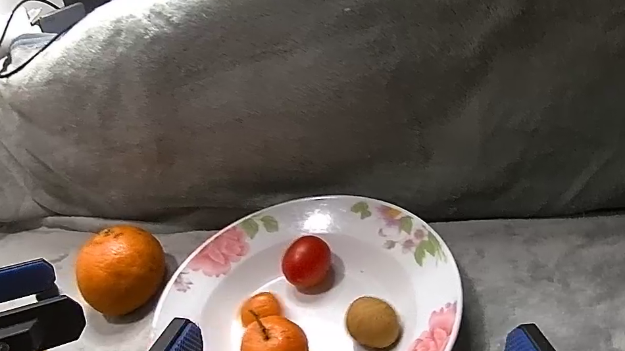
Prompt: With a gradient filter shading the lower part of the frame, which of the large orange at pixel 120,268 or the brown longan receives heavier shading?
Response: The brown longan.

Prompt: Suppose the camera faces due south. Is the brown longan on the east or west side of the large orange at pixel 120,268?
Response: West.

Prompt: To push the large orange at pixel 120,268 away from the mandarin at pixel 276,349, should I put my hand on the right or left side of the large orange at pixel 120,268, as seen from the camera?
Response: Right.

Prompt: If paper is unrolled rightward across the image from beyond both, which of the brown longan or the mandarin at pixel 276,349 vanishes under it first?
Response: The mandarin.

